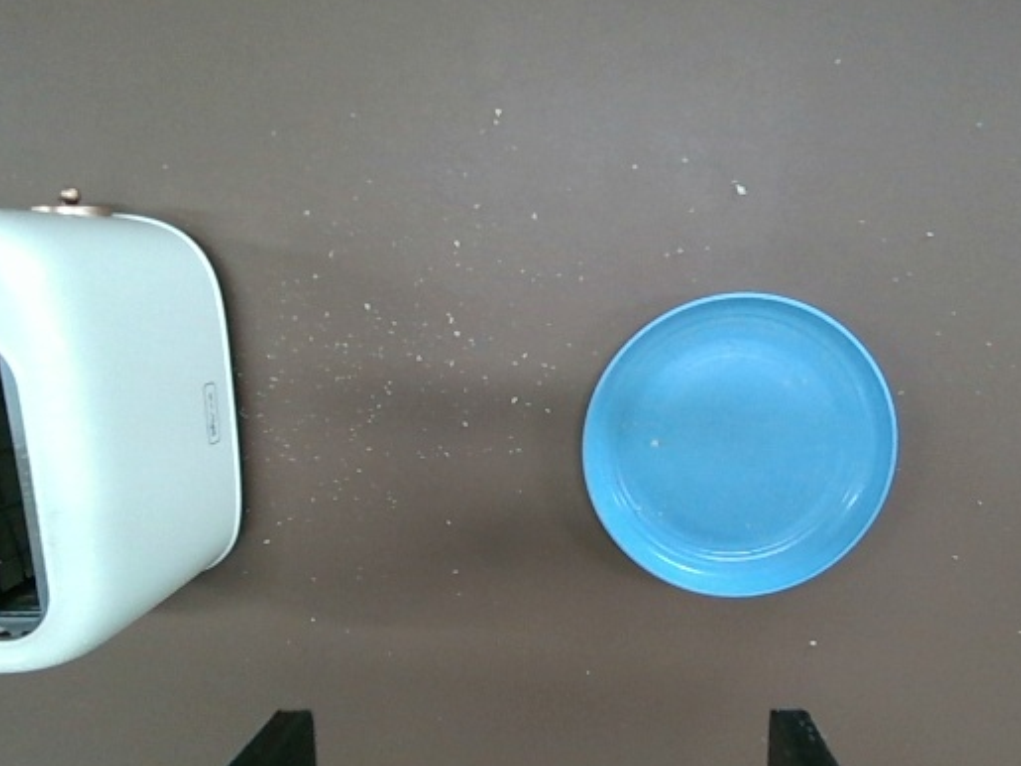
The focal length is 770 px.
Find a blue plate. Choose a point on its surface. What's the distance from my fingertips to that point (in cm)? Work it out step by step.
Where the fingertips would meet: pixel (545, 725), depth ≈ 16.4 cm
Blue plate: pixel (740, 443), depth ≈ 50.3 cm
Forward = object depth - fingertip depth = 50.3 - 16.4 = 33.9 cm
Right of the fingertips ≈ 10.6 cm
Down from the fingertips ≈ -5.7 cm
Distance = √(forward² + right² + down²) = √(33.9² + 10.6² + (-5.7)²) = 36.0 cm
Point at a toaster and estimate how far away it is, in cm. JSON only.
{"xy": [92, 439], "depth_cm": 35.6}
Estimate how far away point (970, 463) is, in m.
0.51
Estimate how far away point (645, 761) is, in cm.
56.5
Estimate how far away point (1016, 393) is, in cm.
50.1
